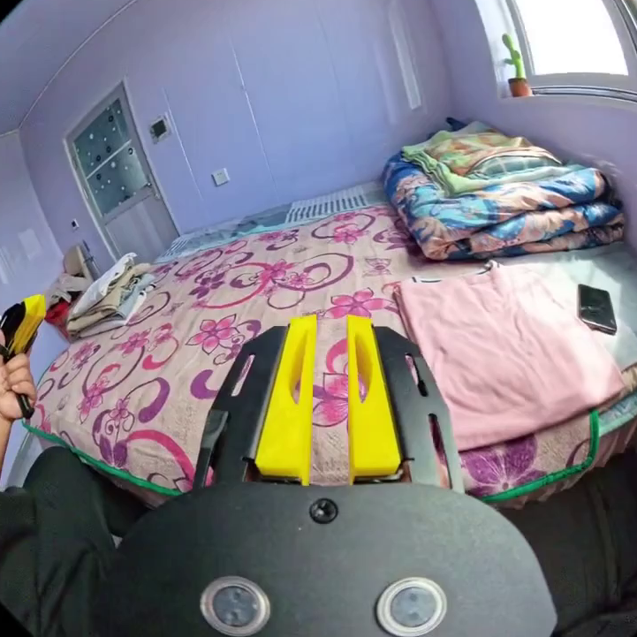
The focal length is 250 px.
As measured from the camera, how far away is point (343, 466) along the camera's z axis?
266mm

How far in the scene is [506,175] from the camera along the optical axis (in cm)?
51.0

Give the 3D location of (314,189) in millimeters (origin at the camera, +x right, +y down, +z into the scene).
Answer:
(-30, -842, 1503)

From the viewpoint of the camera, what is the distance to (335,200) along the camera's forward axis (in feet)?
4.357

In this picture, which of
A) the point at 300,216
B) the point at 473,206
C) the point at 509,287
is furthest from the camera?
the point at 300,216

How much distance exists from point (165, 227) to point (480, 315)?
214.7cm

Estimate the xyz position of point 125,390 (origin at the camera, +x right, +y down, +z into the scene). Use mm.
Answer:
(-445, 164, 461)

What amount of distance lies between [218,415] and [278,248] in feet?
2.853

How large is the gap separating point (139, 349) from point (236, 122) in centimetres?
148.2

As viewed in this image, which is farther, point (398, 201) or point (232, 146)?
point (232, 146)

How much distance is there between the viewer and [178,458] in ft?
1.082

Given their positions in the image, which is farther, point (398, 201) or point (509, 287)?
point (398, 201)

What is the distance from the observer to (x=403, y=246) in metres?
0.655

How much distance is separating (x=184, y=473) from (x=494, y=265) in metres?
0.714

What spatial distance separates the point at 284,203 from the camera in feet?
5.145

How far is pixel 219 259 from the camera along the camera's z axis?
0.980 m

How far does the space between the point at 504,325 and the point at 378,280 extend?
0.297 m

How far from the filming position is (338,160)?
54.23 inches

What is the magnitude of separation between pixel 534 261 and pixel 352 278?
45.5cm

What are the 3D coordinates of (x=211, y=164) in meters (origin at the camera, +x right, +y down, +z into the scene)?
(-0.738, -1.041, 1.424)

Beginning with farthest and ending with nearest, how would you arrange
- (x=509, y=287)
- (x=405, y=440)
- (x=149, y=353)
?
(x=149, y=353) > (x=509, y=287) > (x=405, y=440)

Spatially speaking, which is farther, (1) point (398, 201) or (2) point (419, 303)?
(1) point (398, 201)

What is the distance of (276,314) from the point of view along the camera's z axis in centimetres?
55.1
